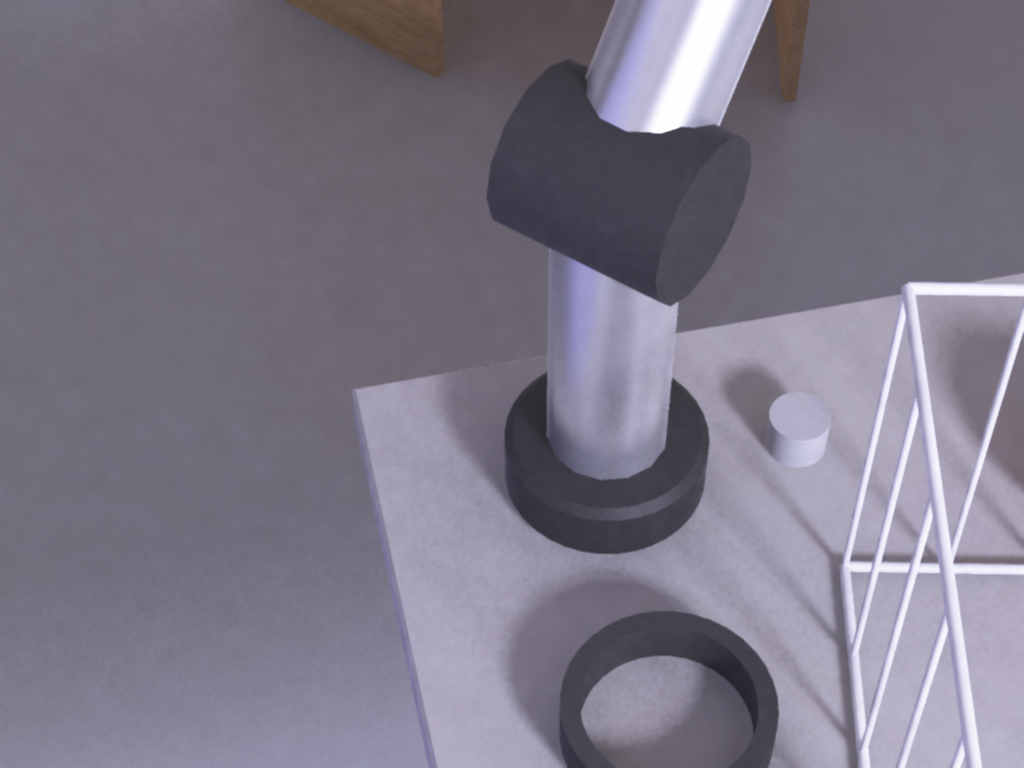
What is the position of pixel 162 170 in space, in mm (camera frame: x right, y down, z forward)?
(-369, -225, 2052)

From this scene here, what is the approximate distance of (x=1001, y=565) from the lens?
2.922 ft

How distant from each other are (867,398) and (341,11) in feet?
4.352

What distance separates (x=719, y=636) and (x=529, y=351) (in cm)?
105.7

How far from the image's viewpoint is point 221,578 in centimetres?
172.9

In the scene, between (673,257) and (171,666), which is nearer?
(673,257)

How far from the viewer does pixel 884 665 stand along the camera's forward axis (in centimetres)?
77.7

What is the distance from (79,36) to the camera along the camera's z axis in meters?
2.186

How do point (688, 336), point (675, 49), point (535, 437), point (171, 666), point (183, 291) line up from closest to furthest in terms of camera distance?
point (675, 49), point (535, 437), point (688, 336), point (171, 666), point (183, 291)

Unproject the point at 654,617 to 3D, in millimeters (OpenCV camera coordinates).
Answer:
(63, 103, 853)

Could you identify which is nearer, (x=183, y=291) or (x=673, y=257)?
(x=673, y=257)

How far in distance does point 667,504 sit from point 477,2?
1.428 metres

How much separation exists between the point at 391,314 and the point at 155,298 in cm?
23.7

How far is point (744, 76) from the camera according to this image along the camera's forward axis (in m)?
2.137

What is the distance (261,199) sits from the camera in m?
2.024

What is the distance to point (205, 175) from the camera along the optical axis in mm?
2047

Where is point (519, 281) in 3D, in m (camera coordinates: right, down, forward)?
(0.008, -0.103, 1.949)

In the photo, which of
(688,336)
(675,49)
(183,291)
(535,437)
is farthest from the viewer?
(183,291)

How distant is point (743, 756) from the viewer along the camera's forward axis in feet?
2.658

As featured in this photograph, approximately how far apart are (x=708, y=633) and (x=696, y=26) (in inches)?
10.63

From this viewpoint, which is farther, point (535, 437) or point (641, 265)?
point (535, 437)

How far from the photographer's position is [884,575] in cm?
89.5

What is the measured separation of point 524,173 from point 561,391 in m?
0.131
